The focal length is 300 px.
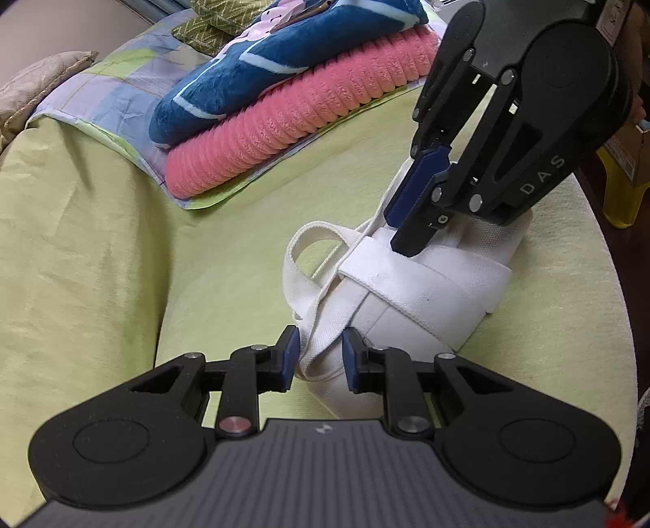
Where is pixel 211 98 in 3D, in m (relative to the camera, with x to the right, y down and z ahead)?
(-0.174, -0.252, 0.384)

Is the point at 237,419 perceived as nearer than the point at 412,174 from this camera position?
Yes

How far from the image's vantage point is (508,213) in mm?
104

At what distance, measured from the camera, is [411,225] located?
15.0 centimetres

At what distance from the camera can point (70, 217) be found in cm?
35.2

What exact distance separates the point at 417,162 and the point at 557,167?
0.089 meters

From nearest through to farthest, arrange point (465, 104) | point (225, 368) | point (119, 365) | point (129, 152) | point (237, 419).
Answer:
point (237, 419)
point (225, 368)
point (465, 104)
point (119, 365)
point (129, 152)

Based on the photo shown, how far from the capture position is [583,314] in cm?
12.9

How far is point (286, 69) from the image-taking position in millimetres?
329

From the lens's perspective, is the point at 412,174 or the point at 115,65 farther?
the point at 115,65

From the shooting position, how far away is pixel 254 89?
1.190 feet

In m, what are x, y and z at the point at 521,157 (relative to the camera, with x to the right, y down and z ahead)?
(0.070, -0.039, 0.088)

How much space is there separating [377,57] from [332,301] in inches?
11.99

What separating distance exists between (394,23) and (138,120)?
49.3 centimetres

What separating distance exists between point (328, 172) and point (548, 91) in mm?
305

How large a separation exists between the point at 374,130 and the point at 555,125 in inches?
12.07

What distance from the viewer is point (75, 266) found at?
1.132 feet

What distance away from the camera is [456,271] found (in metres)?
0.154

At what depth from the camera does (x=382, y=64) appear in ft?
0.992

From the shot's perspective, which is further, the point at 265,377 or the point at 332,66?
the point at 332,66

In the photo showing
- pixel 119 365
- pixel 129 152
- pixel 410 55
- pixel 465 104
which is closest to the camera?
pixel 465 104

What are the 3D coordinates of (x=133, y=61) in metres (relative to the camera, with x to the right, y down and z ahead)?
(-0.445, -0.474, 0.474)

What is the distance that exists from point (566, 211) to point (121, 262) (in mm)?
562
